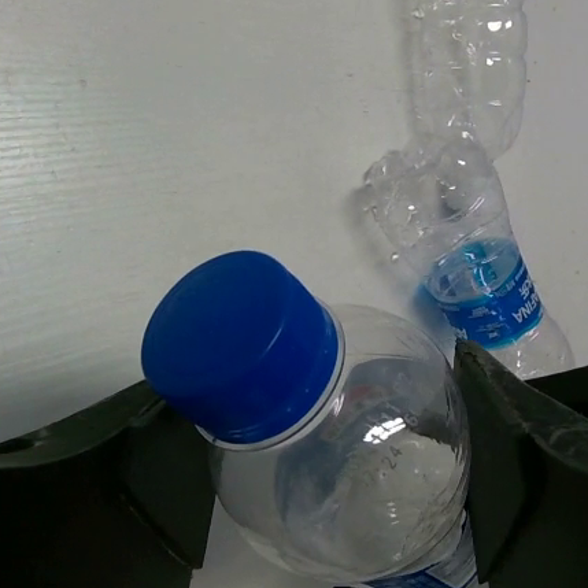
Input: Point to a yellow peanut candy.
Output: The camera can't see the yellow peanut candy from here.
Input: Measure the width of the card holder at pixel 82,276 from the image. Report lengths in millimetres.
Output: I don't see any card holder in this image.
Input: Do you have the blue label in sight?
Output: Yes.
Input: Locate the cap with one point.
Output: 240,344
